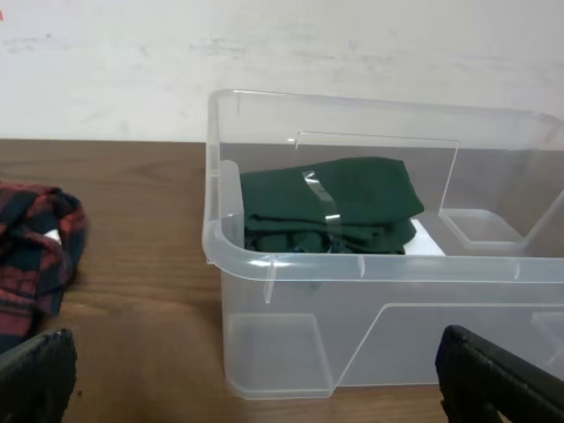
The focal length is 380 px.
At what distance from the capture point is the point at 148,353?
27.6cm

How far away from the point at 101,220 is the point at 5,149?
23.7 cm

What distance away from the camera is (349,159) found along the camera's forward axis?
1.381 feet

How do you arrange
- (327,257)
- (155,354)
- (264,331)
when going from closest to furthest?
1. (327,257)
2. (264,331)
3. (155,354)

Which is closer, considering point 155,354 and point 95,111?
point 155,354

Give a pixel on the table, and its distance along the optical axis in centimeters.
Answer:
[188,382], 26.2 centimeters

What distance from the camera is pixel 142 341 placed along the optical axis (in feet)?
0.931

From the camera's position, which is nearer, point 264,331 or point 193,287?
point 264,331

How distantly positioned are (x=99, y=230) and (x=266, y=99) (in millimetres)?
221

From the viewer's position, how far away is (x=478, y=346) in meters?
0.083

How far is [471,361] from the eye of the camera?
3.29 inches

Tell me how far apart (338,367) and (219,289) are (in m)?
0.133

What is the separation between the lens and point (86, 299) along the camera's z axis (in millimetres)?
308

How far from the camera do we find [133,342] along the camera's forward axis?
11.07 inches

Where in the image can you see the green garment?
(335, 201)

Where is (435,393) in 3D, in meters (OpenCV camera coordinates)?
(0.112, 0.134, 0.289)

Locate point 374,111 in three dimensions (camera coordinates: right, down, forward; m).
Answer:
(0.099, -0.109, 0.423)

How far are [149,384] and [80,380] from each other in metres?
0.048

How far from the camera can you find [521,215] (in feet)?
1.505
